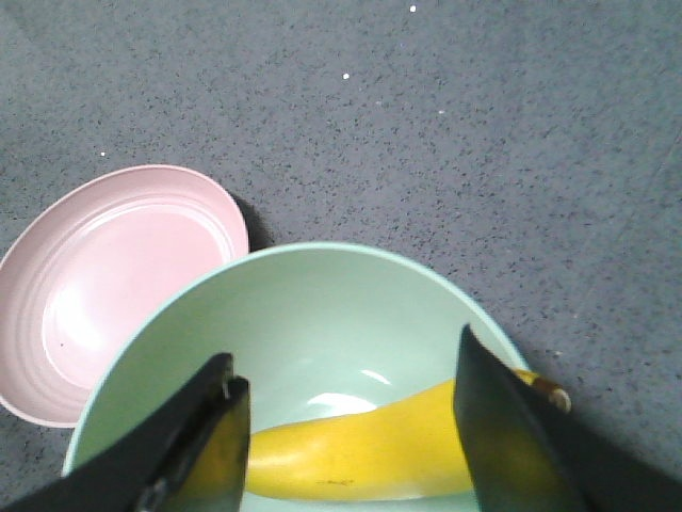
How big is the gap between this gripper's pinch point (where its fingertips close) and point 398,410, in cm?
12.0

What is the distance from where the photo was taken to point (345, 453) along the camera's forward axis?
0.226 metres

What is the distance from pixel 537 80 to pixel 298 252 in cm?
27.6

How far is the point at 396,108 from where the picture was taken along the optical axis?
0.432 m

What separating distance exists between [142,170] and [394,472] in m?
0.298

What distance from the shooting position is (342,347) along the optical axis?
11.78 inches

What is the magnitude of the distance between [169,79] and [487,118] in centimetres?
30.1

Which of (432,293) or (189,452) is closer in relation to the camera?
(189,452)

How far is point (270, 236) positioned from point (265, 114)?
5.05 inches

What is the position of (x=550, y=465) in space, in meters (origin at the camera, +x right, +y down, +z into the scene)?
(0.028, 0.029, 0.070)

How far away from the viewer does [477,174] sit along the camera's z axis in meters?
0.382

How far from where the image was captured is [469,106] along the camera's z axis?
0.419 metres

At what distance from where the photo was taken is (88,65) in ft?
1.792

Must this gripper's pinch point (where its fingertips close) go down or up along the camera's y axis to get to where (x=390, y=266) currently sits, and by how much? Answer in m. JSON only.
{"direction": "up", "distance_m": 0.021}

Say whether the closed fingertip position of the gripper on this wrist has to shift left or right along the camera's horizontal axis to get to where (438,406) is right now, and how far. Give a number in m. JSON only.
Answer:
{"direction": "right", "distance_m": 0.038}

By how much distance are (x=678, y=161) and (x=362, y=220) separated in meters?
0.215

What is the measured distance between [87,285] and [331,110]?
0.777ft

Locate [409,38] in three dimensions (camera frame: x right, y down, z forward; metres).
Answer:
(0.065, -0.184, 0.474)

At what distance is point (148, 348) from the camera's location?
255 mm

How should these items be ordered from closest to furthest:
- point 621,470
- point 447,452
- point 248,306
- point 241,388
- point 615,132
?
point 621,470 < point 241,388 < point 447,452 < point 248,306 < point 615,132

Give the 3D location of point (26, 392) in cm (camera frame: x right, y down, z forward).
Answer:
(-20.3, 9.7, 34.5)

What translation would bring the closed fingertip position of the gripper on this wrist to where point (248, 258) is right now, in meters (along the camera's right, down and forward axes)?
(-0.046, -0.025, 0.136)

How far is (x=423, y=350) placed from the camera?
269 mm

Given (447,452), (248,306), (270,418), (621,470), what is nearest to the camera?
(621,470)

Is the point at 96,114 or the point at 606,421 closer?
the point at 606,421

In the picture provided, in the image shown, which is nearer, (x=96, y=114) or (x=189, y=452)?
(x=189, y=452)

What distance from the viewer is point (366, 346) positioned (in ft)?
0.960
